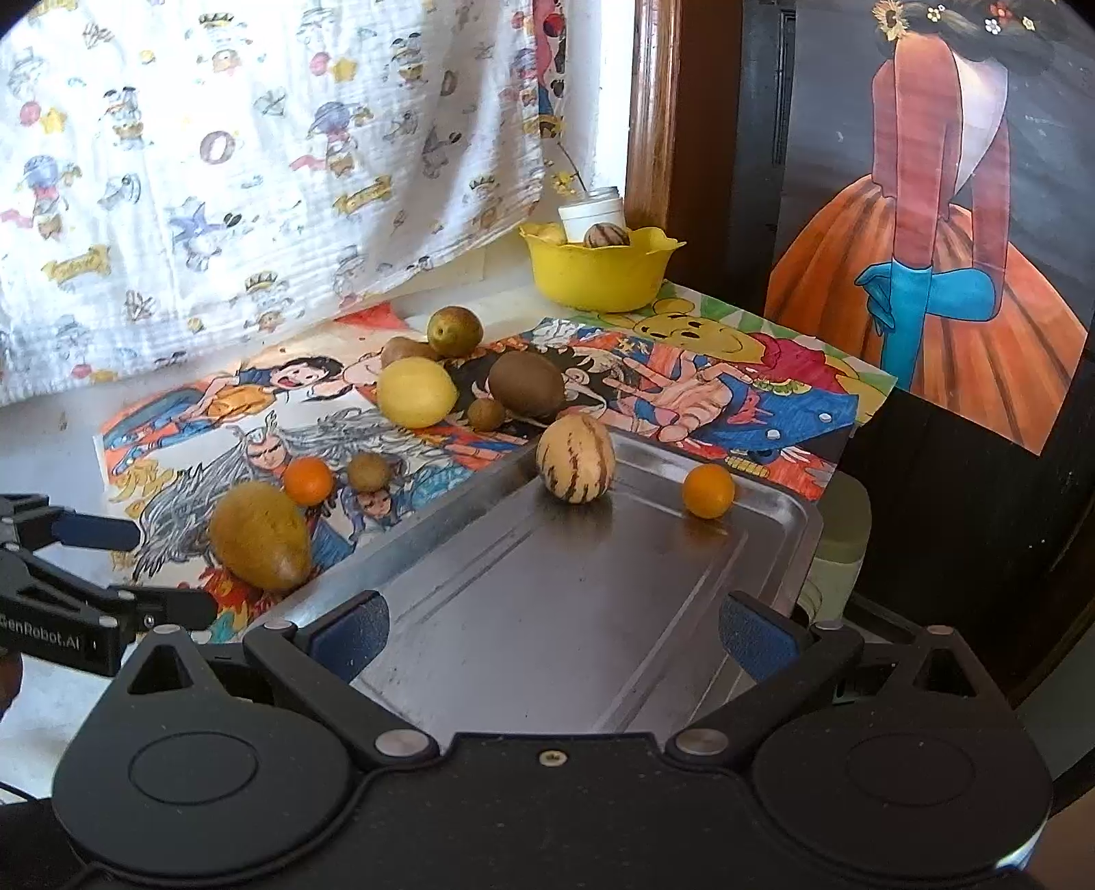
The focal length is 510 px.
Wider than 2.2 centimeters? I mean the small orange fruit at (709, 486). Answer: yes
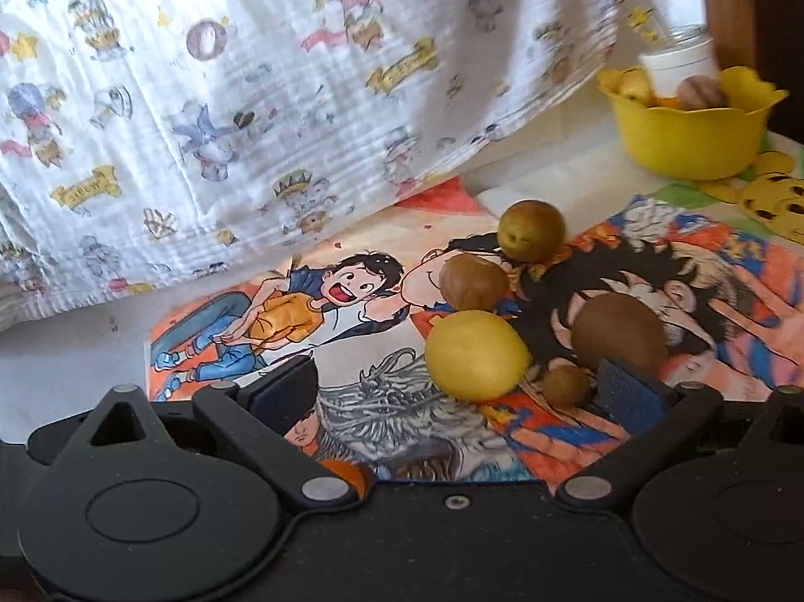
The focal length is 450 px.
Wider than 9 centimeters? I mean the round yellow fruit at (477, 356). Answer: no
